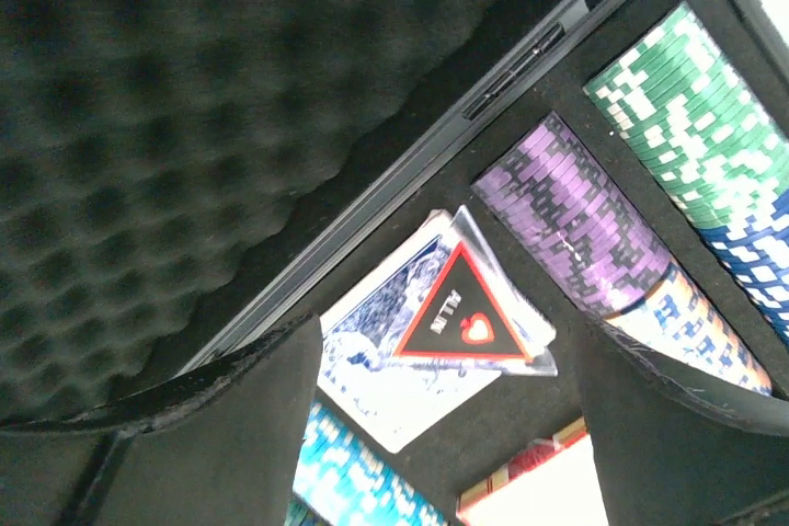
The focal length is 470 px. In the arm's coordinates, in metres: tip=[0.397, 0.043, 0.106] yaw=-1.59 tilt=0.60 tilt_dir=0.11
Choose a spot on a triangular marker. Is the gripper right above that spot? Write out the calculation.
Triangular marker: at (461, 329)
Where the gripper would land: (452, 288)
Gap right in the picture ≈ 0.004 m
Gap up in the picture ≈ -0.017 m
Picture right, in the arm's axes = (cos(yaw), sin(yaw)) = (cos(-1.59), sin(-1.59)) = (-0.019, -1.000)
Picture up, in the arm's axes = (-sin(yaw), cos(yaw)) = (1.000, -0.019)
Move = gap right × picture right + gap up × picture up = 0.004 × (-0.019, -1.000) + (-0.017) × (1.000, -0.019) = (-0.017, -0.004) m
New position = tip + move = (0.397, 0.043) + (-0.017, -0.004) = (0.380, 0.039) m
Length of the move = √((-0.017)² + (-0.004)²) = 0.017 m
Lined up (within 0.02 m)? 0.017 < 0.02, so yes
